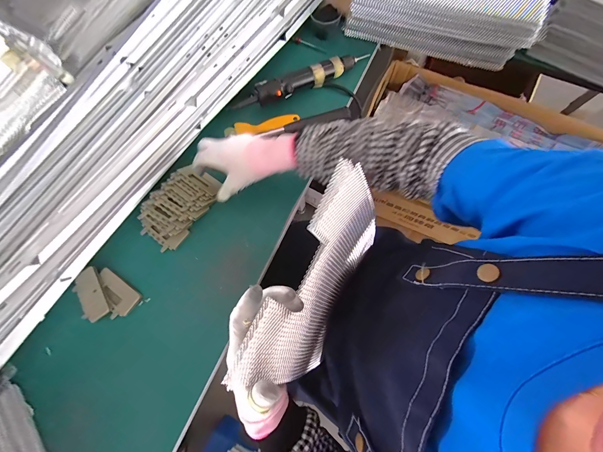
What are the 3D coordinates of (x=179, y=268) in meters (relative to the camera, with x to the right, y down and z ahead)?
(-0.215, 0.074, 0.485)

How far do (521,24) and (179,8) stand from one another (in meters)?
0.60

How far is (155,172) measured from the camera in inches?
19.96

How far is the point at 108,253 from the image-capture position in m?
0.48

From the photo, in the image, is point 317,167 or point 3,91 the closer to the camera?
point 3,91

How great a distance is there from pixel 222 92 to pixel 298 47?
218 mm

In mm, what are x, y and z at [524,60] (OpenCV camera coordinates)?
(463, -344, 564)

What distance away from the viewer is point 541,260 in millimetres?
196

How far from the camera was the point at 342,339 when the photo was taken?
1.339ft

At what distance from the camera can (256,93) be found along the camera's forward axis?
0.52 metres

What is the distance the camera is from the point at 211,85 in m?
0.50

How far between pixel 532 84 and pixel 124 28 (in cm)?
89.9

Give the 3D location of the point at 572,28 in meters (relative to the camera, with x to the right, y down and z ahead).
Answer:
(0.479, -0.350, 0.480)

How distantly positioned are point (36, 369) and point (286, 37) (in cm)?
76.2

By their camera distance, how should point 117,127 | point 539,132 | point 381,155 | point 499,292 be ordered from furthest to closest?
point 539,132 → point 117,127 → point 381,155 → point 499,292

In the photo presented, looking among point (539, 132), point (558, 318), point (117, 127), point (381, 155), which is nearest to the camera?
point (558, 318)

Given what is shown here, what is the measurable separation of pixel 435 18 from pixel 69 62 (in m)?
0.65

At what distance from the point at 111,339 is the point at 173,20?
2.169ft

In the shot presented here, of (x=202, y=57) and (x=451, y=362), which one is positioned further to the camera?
(x=202, y=57)

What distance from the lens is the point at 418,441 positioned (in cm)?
20.9

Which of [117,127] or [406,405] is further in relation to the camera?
[117,127]

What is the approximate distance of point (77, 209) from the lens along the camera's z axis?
0.45 meters

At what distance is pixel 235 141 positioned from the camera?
0.45 m
